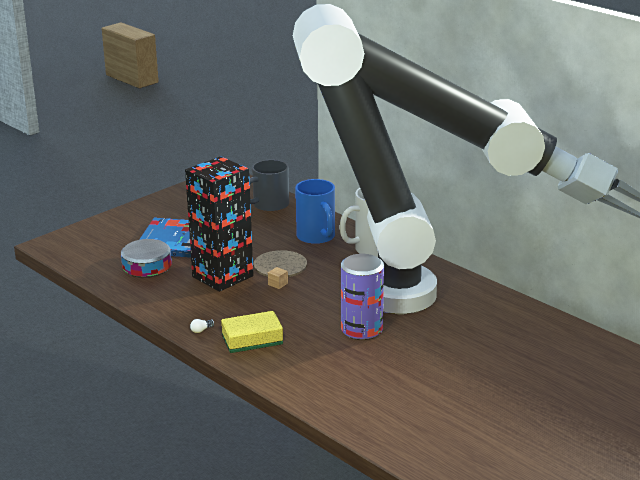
please estimate depth for the block at (277,278)
Roughly is fine. Say it as you would aloud. Two hundred five centimetres.
Give me the depth of the mug at (270,185). Roughly is fine. Say it as you would aloud. Two hundred thirty centimetres.
i need the depth for the box at (219,222)
Roughly is fine. Say it as you would aloud. Two hundred centimetres.
what is distance between the mug at (270,185) and the spot at (261,171)
Roughly is fine. Say it as you would aloud. Six centimetres.
Let me check the distance from the block at (277,278) to the box at (219,222). Roughly is fine. Say it as you would aloud. Fourteen centimetres.
how far away is the spot at (421,220) from the camera in this shot
Roughly is fine. Say it as you would aloud. One hundred ninety-one centimetres.
Give the depth of the spot at (594,161) relative to the camera. Roughly is fine. Say it as you would aloud. One hundred ninety-eight centimetres.
Which one is more distant from the lens: the spot at (204,203) or the spot at (261,171)? The spot at (261,171).
